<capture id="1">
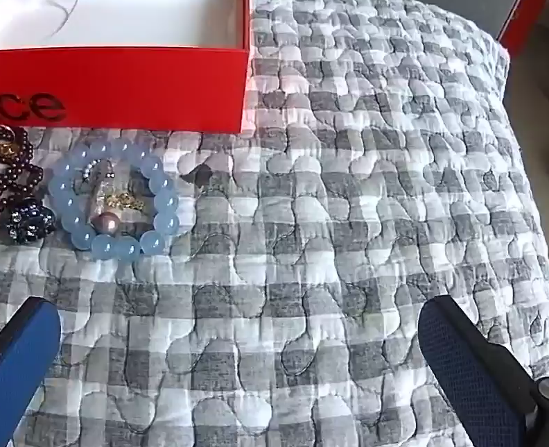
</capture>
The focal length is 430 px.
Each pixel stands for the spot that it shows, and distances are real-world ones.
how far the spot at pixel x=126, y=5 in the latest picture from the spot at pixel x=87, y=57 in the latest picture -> 7.4 cm
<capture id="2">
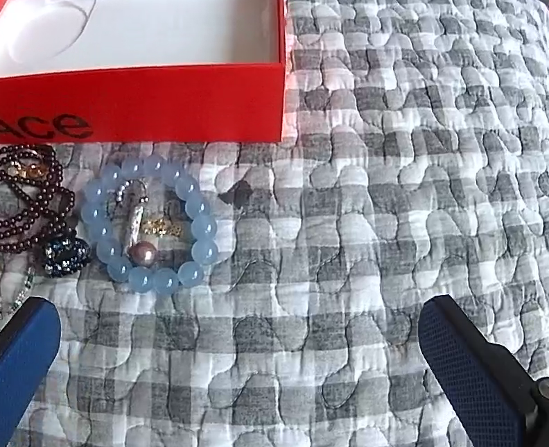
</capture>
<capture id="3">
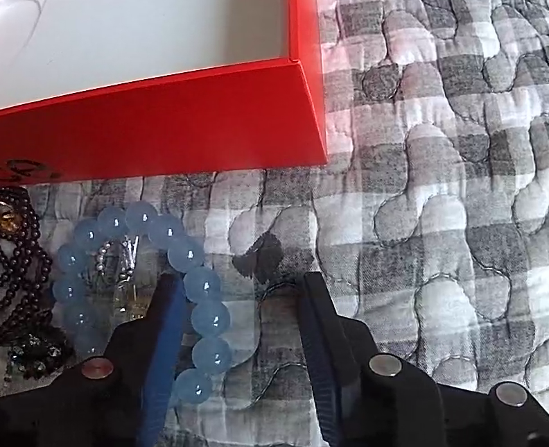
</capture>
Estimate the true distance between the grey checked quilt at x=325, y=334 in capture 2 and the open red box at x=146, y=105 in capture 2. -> 13.2 cm
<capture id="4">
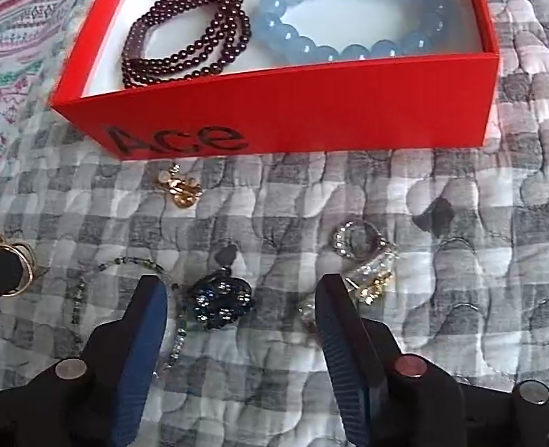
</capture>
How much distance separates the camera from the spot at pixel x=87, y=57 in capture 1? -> 17.8 cm
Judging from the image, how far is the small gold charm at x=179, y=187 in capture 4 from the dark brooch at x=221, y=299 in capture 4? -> 6.4 cm
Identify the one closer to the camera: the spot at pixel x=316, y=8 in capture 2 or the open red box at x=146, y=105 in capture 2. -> The open red box at x=146, y=105 in capture 2
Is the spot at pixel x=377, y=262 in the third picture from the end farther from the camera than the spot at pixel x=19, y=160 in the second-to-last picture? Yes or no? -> Yes
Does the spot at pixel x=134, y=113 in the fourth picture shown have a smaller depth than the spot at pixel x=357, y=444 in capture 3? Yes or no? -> No
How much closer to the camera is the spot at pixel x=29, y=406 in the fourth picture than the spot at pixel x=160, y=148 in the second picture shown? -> 15.3 cm
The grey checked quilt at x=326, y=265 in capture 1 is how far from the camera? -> 19.9 cm
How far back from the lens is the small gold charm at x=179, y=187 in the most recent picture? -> 19.7 cm
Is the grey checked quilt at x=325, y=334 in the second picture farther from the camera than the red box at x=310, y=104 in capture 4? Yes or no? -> Yes
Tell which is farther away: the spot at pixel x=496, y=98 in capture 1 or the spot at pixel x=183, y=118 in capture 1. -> The spot at pixel x=496, y=98 in capture 1
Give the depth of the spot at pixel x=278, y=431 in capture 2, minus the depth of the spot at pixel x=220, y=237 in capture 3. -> 2.3 cm
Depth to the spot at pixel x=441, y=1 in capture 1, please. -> 38.4 cm
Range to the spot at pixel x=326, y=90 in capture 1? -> 26.1 cm
